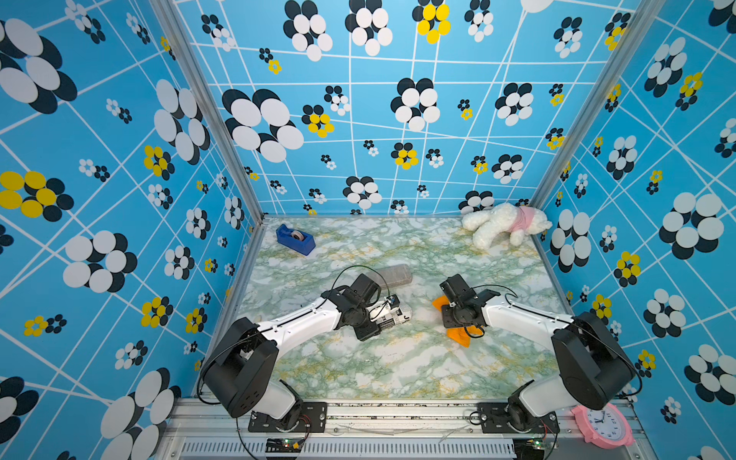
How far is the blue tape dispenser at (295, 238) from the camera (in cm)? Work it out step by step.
Edges: (276, 229), (314, 248)
Actual size ≈ 16.4 cm
Size in the image = √((314 - 276)² + (248 - 229)²) = 42 px
Focal length ≈ 280 px
Distance from the camera = focal length × actual size / size in the image = 280 × 16.4 / 42 = 109.3 cm
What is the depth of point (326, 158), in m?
1.057
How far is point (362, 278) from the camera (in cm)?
70.4
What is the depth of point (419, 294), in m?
0.992
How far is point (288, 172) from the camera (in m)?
1.104
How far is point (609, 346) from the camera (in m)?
0.443
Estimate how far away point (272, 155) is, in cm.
103.6
